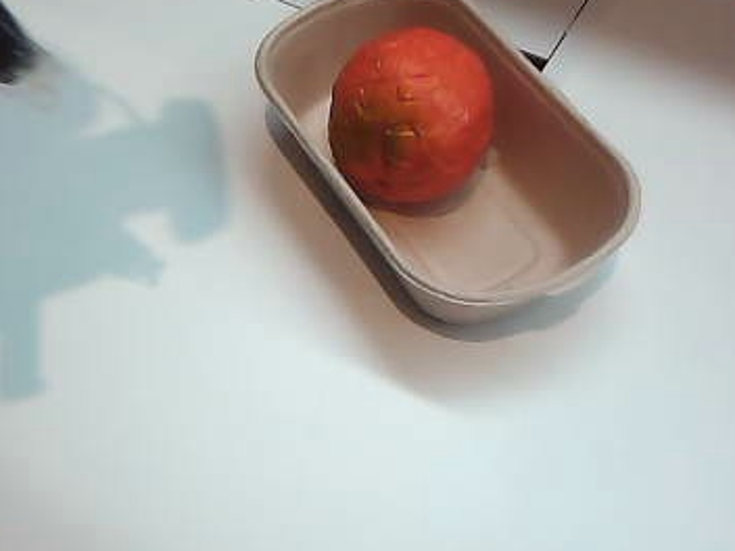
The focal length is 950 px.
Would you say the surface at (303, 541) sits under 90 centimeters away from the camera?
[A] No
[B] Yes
[B]
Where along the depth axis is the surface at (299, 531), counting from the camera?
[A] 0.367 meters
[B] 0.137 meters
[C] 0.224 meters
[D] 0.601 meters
[A]
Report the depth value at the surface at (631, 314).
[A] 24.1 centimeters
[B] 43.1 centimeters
[B]
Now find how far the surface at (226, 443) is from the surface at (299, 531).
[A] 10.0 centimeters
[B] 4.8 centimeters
[B]
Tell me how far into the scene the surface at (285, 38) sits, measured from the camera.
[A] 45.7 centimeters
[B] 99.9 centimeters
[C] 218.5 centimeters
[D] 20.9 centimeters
[A]
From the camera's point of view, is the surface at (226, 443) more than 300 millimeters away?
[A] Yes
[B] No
[A]
